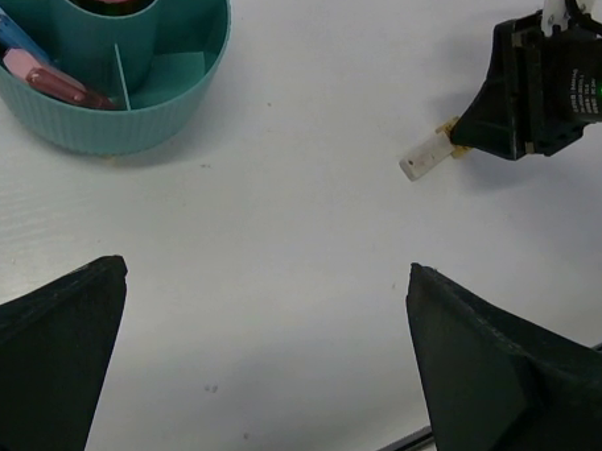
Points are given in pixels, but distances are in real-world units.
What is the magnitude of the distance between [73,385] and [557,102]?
0.353 meters

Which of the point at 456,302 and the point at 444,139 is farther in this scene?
the point at 444,139

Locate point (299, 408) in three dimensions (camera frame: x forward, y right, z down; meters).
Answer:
(0.372, -0.002, 0.130)

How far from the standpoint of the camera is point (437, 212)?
454 millimetres

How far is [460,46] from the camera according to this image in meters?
0.509

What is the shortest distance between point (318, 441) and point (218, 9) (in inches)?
11.91

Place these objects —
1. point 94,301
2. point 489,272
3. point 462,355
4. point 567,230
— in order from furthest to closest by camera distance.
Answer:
point 567,230
point 489,272
point 94,301
point 462,355

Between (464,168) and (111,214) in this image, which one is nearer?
(111,214)

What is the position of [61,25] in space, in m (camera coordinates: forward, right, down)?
(0.281, -0.134, -0.112)

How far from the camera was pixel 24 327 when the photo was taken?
0.302 ft

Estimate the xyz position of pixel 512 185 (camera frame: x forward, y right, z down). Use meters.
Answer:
(0.492, 0.199, -0.038)

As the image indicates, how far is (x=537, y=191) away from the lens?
50.1cm

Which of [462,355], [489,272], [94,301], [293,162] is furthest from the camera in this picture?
[489,272]

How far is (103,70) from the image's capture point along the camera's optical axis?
1.012ft

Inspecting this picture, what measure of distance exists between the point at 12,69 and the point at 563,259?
473 mm

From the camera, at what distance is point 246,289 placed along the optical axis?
378 mm

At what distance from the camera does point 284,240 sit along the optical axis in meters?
0.397

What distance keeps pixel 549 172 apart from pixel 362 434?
31.4 cm

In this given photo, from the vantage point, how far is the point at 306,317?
390 mm

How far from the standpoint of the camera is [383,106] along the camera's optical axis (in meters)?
0.459

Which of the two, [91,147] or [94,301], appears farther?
[91,147]

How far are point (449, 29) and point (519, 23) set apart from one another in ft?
0.538

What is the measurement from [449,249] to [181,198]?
23.0 centimetres
